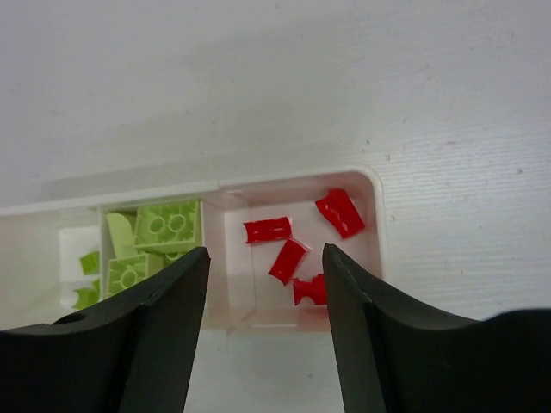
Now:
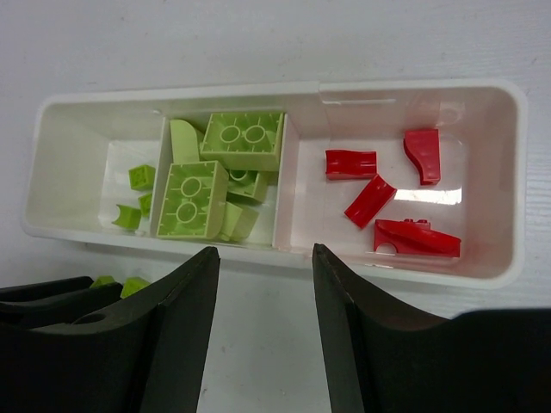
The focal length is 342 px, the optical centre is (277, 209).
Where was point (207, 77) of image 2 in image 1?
[138, 161]
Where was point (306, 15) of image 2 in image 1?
[215, 97]
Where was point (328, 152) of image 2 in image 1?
[246, 224]
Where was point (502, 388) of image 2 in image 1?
on the gripper
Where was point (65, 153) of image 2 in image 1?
[18, 254]
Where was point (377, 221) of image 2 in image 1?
[294, 280]
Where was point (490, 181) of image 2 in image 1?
[372, 241]
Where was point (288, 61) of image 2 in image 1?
[205, 140]
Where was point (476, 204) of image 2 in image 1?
[371, 254]
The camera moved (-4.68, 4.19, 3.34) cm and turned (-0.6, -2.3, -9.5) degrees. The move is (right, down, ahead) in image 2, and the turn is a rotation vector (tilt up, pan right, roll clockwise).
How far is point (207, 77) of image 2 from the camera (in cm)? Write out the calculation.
Match in image 1: (138, 161)
Lens distortion: small
Corrected for the turn = (138, 161) rotated by (0.6, 2.3, 9.5) degrees = (163, 137)
Disparity in y = 137 - 77 = 60 px
Pixels from centre = 137 - 209 = -72 px
Depth = (focal length * move down - pixels from centre * move ahead) / disparity = (342 * 4.19 - (-72) * 3.34) / 60 = (1432.98 - (-240.48)) / 60 = 1673.46 / 60 = 27.9 cm
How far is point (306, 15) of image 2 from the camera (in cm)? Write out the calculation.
Match in image 1: (215, 97)
Lens distortion: small
Corrected for the turn = (215, 97) rotated by (0.6, 2.3, 9.5) degrees = (248, 86)
Disparity in y = 86 - 15 = 71 px
Pixels from centre = 86 - 209 = -123 px
Depth = (focal length * move down - pixels from centre * move ahead) / disparity = (342 * 4.19 - (-123) * 3.34) / 71 = (1432.98 - (-410.82)) / 71 = 1843.8 / 71 = 26.0 cm
